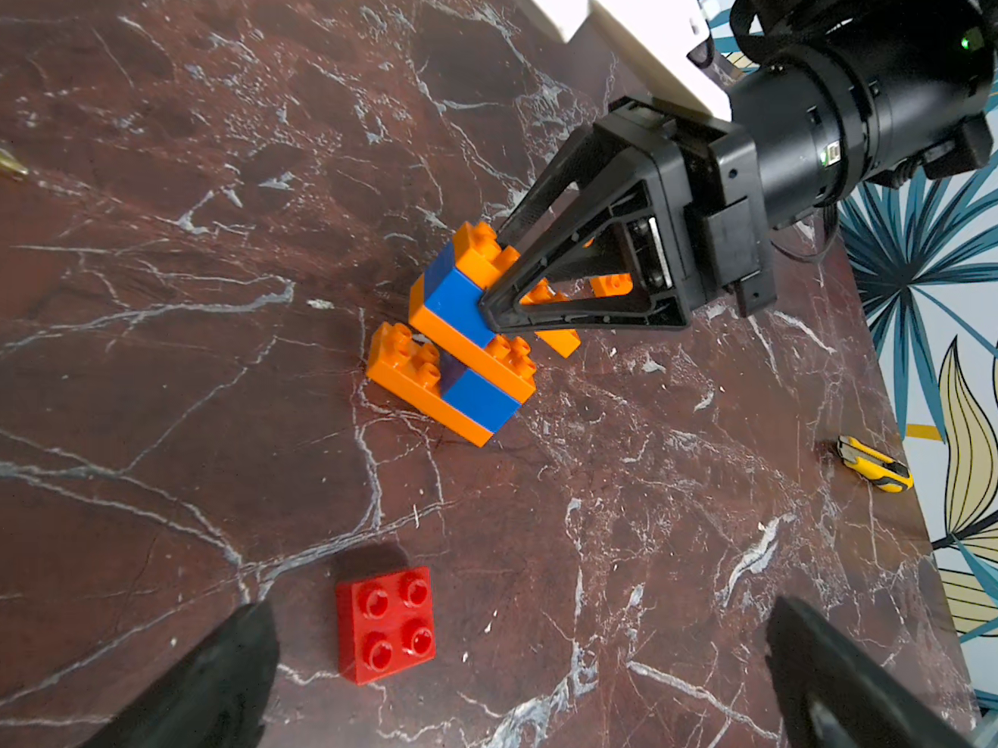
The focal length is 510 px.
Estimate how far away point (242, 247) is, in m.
0.217
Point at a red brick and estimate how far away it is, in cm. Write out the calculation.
Position in the image: (387, 624)
Edge pixels: (339, 630), (433, 622)
Span in pixels = √((433 − 339)² + (630 − 622)²) = 94 px
Real span ≈ 3.5 cm
Depth = focal length × real span ÷ span in pixels = 510 × 3.5 ÷ 94 = 19.0 cm
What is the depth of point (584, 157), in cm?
21.8
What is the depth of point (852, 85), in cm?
18.7
